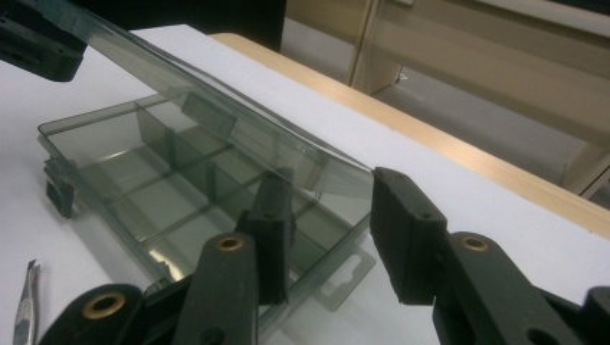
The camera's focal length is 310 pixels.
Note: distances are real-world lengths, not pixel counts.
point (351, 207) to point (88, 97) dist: 28.2 cm.
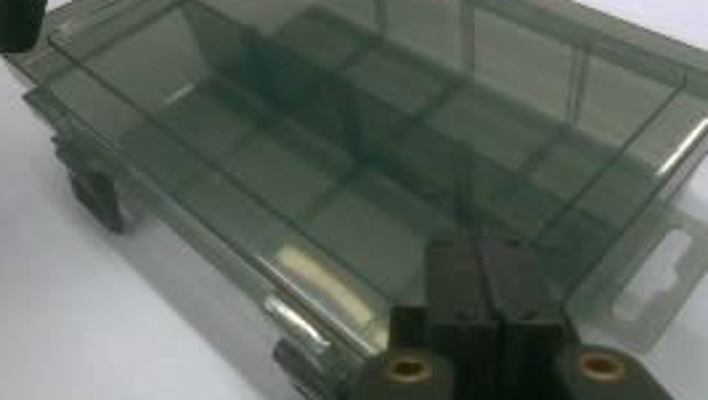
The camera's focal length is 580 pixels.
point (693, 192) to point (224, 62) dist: 18.9 cm.
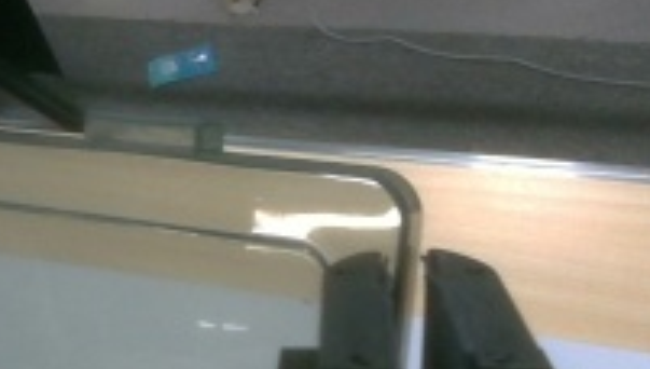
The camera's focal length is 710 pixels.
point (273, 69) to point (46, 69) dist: 45.4 cm.
